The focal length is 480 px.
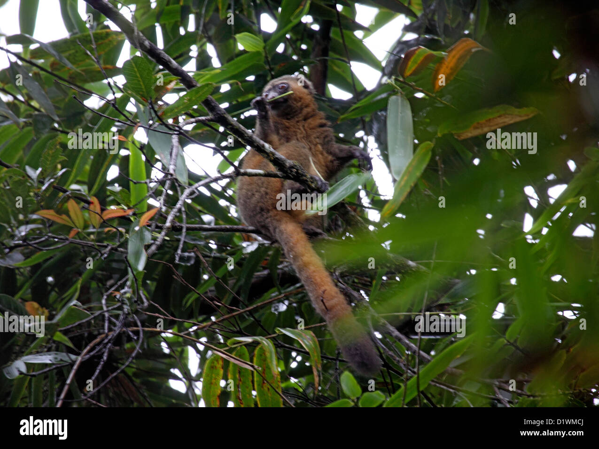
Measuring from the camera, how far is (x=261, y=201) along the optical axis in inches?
140

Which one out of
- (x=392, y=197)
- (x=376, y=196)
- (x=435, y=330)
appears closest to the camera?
(x=392, y=197)

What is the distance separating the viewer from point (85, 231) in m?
3.57

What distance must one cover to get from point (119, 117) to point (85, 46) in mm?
593

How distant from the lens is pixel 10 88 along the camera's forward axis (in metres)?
4.27

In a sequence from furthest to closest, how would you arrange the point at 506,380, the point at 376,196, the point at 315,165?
1. the point at 315,165
2. the point at 376,196
3. the point at 506,380

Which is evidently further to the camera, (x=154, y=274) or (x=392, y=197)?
(x=154, y=274)

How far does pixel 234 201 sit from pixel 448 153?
190 cm

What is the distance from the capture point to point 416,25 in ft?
12.2

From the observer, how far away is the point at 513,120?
48.4 inches

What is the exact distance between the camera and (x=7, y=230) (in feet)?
11.7

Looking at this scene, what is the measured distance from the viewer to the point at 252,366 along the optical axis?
77.2 inches

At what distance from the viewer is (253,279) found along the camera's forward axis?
401 centimetres

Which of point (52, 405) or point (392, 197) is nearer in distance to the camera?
point (392, 197)

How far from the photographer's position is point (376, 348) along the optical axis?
2401 millimetres

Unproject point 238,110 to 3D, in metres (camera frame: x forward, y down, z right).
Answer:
(3.87, -0.91, -0.48)

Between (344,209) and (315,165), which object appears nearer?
(344,209)

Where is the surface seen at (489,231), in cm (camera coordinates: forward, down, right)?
(120, 2, 47)

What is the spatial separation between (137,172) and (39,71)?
1812 millimetres

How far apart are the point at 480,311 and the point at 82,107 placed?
3604 mm

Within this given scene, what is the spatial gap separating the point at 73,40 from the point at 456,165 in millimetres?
2892

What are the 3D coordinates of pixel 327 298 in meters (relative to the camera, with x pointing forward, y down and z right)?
(2.47, 0.38, 0.14)

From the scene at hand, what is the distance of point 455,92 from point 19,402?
2.77 meters
